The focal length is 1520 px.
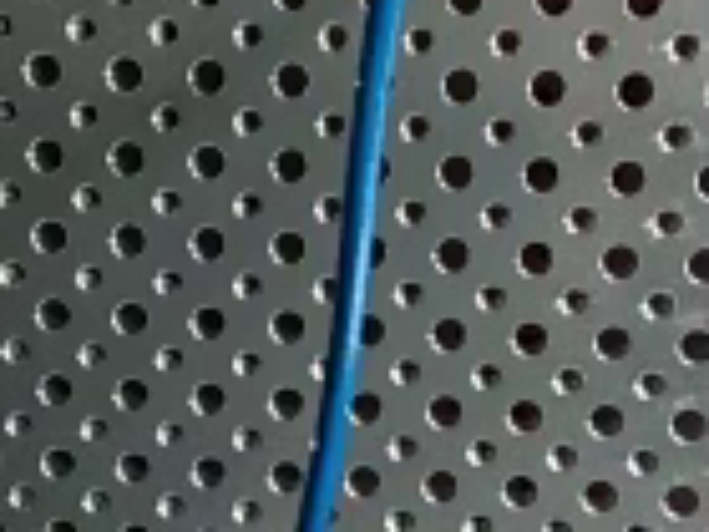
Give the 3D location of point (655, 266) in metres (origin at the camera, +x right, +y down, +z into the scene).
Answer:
(0.072, 0.000, 0.367)

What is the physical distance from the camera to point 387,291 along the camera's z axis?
0.374 meters

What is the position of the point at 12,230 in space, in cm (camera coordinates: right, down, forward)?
(-8.5, -0.9, 38.0)

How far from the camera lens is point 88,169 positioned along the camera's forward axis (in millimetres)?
375

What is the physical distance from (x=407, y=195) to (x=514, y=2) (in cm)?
5.0

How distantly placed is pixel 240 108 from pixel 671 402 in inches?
4.98

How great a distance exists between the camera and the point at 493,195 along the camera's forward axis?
0.367m

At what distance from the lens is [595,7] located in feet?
1.168

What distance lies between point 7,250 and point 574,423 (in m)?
0.148

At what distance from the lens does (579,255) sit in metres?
0.368

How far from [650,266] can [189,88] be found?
11.8 cm

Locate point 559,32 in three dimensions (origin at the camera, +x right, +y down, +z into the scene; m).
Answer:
(0.047, -0.053, 0.358)

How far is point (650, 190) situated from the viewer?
364mm

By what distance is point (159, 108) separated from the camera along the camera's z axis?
370mm

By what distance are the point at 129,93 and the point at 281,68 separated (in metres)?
0.037

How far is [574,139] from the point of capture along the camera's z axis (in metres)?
0.364

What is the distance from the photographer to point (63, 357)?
15.20 inches

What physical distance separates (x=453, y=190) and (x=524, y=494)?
8.2 cm
